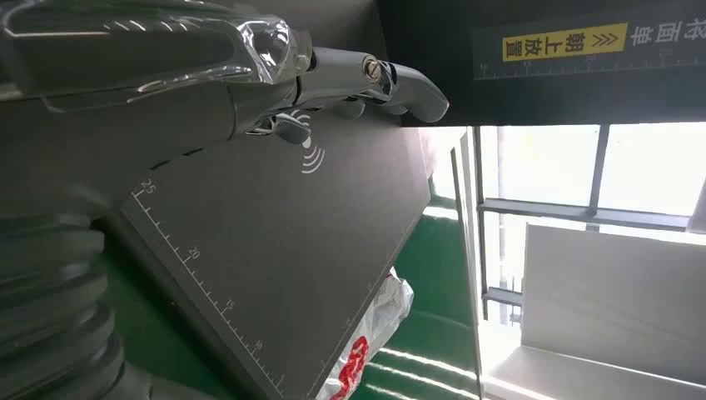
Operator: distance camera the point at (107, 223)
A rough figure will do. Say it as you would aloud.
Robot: seven inches
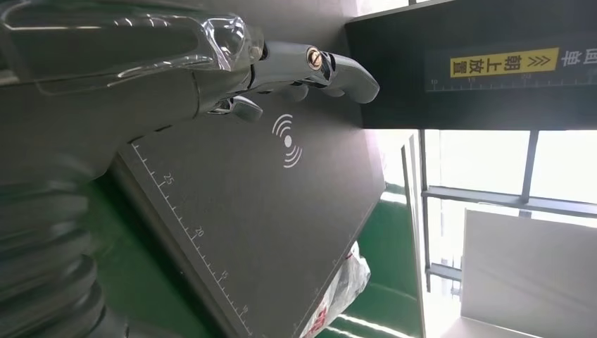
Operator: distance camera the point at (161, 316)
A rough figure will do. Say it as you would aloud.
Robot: nine inches
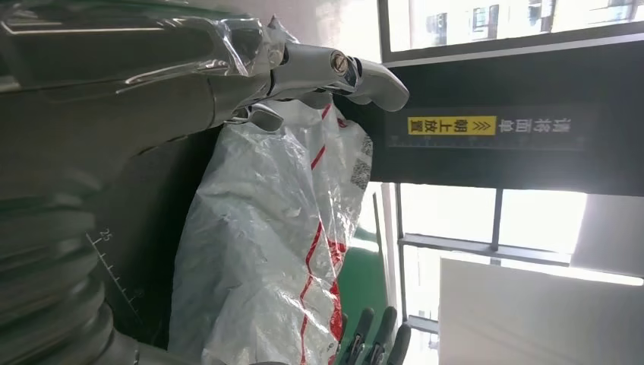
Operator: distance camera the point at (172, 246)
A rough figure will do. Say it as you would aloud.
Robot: ten inches
